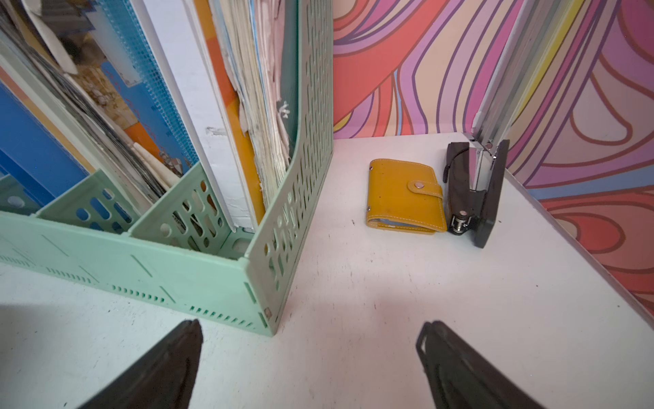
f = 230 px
**Estimate the depth separation of the mustard-yellow wallet located at column 404, row 195 relative to the mint-green file organiser located at column 177, row 283. (Unit: millimetres) Leave out the unit.**
107

**What is the distance between the camera and pixel column 522, row 340? (Unit: millimetres) Leave out the unit.**
170

**Tell me the depth offset from pixel column 380, row 360 to pixel column 196, row 316. (Unit: millimetres) Leave out the unit.**
29

**Is pixel column 422, row 181 further back in the scene than pixel column 235, row 13? Answer yes or no.**
Yes.

**Estimate how far from the lens pixel column 242, row 20 is. (Unit: millimetres) Leave out the unit.**
123

**Pixel column 554, row 310: more than 77 millimetres from the lens or not? Answer yes or no.**
Yes.

**What is the true 3D distance from pixel column 380, row 360 to pixel column 554, row 310? (Unit: millimetres) Leave out the unit.**
150

**Kindly provide the distance between the mustard-yellow wallet located at column 404, row 195 and the mint-green file organiser located at column 177, row 283. (Unit: millimetres) Leave out the unit.**
234

